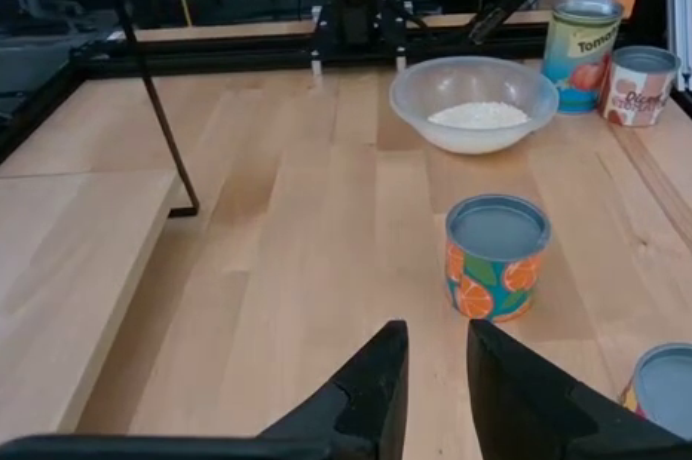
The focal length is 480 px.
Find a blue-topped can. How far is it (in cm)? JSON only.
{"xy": [585, 24], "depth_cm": 44.6}
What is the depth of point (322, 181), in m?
0.44
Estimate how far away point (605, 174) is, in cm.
43.0
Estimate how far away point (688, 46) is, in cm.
54.2
